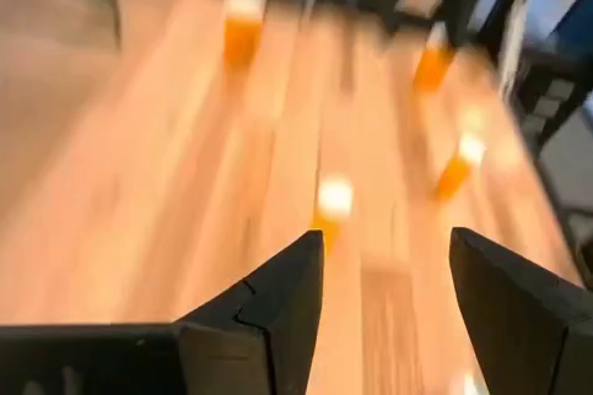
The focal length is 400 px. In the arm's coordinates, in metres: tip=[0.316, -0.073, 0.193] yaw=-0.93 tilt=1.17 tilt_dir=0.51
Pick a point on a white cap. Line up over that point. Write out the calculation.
White cap: pixel (252, 4)
Spot straight below the gripper: below the image
Error right in the image ≈ -0.095 m
Error up in the image ≈ 0.401 m
Image right, in the arm's axes = (cos(yaw), sin(yaw)) = (cos(-0.93), sin(-0.93)) = (0.598, -0.802)
Image up, in the arm's axes = (-sin(yaw), cos(yaw)) = (0.802, 0.598)
Move = error right · image right + error up · image up = -0.095 · (0.598, -0.802) + 0.401 · (0.802, 0.598) = (0.265, 0.316) m
Target = tip + move = (0.316, -0.073) + (0.265, 0.316) = (0.581, 0.243) m
Length of the move = √(0.265² + 0.316²) = 0.412 m
Lined up already (within 0.02 m)? 0.412 ≥ 0.02, so no
